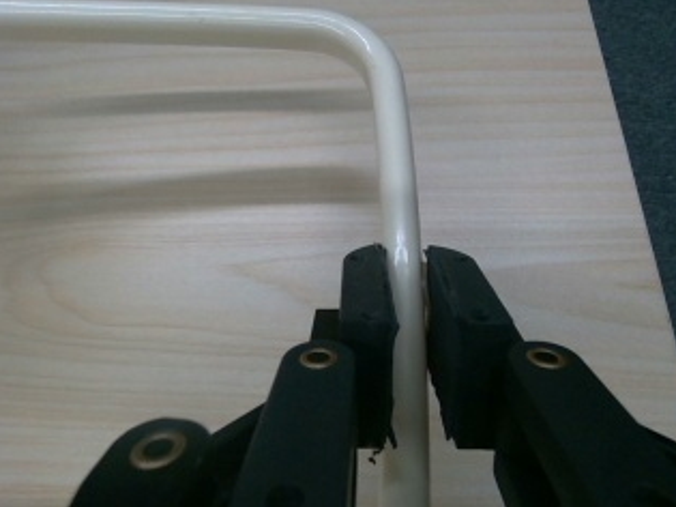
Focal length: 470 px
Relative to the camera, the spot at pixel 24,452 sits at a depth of 14.7 cm.
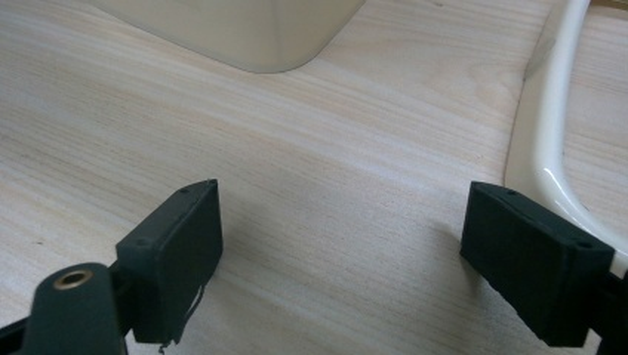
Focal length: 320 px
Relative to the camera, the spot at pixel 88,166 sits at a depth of 11.8 cm.
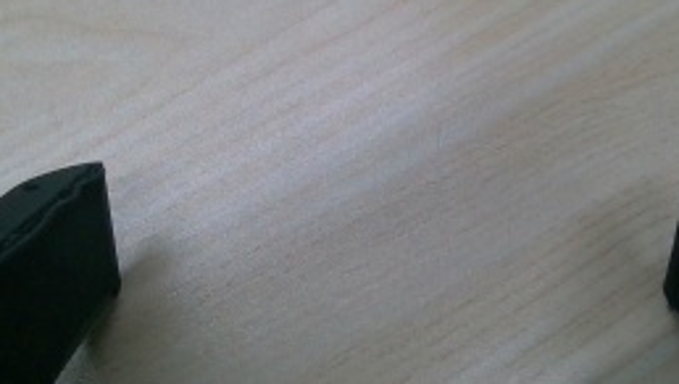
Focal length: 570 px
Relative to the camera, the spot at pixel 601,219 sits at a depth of 10.3 cm.
